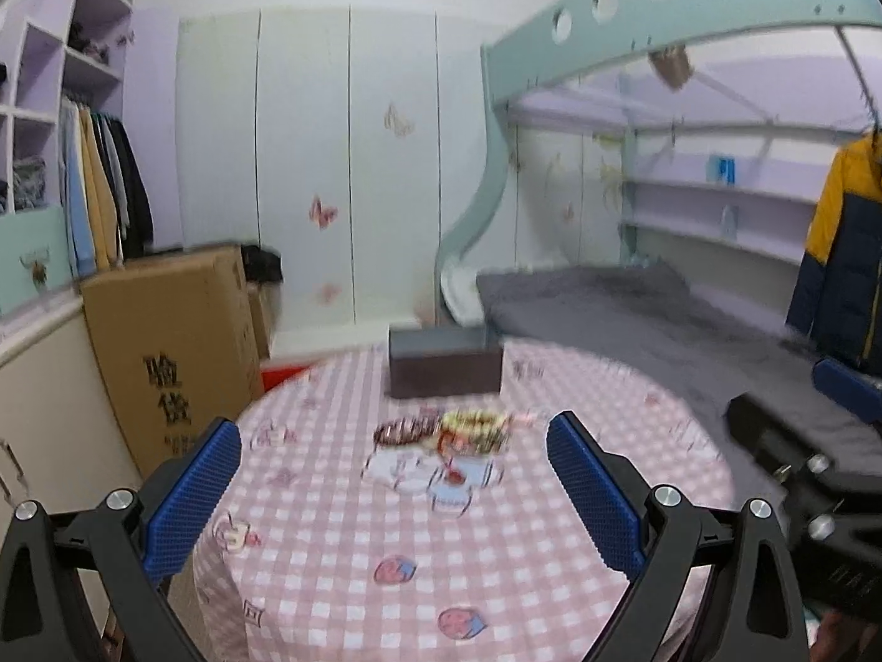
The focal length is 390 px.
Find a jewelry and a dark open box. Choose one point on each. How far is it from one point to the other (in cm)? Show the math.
Jewelry: at (455, 432), depth ≈ 38.2 cm
Dark open box: at (445, 368), depth ≈ 45.8 cm
Gap across the image ≈ 5.6 cm
Depth gap = 45.8 − 38.2 = 7.6 cm
Total distance = √(gap across the image² + depth gap²) = √(5.6² + 7.6²) = 9.4 cm
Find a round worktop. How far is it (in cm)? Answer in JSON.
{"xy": [515, 578], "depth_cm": 21.6}
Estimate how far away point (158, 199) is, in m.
1.303
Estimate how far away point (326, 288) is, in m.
1.652
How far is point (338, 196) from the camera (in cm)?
155.4
